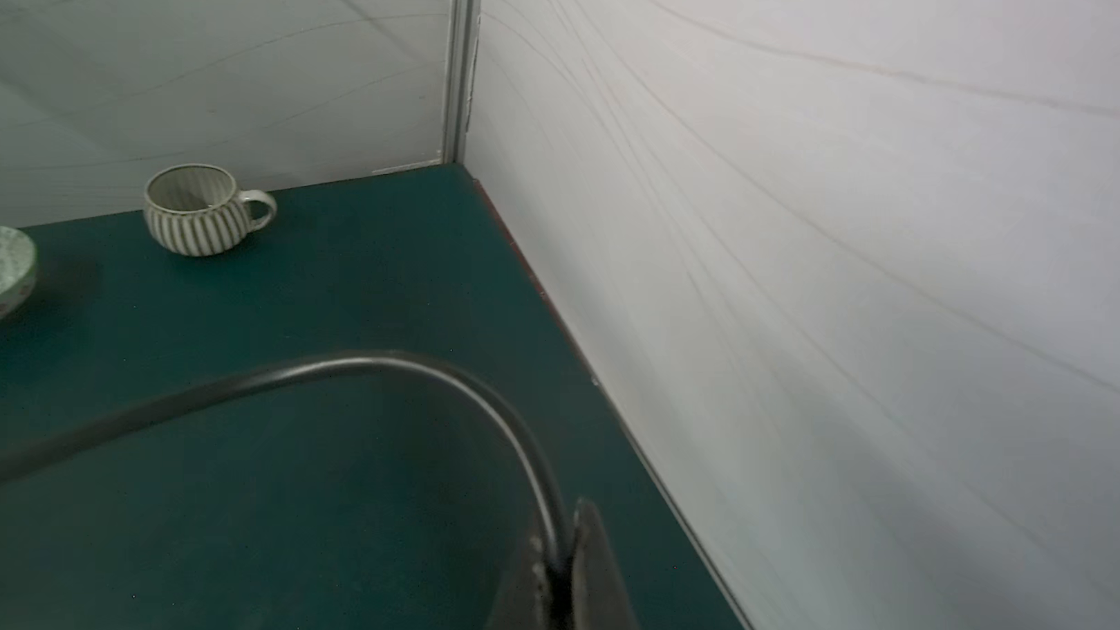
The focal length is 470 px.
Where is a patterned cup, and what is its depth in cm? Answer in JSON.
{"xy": [199, 218], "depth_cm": 55.8}
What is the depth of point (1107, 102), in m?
0.227
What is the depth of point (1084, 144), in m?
0.236
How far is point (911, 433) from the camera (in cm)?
32.9
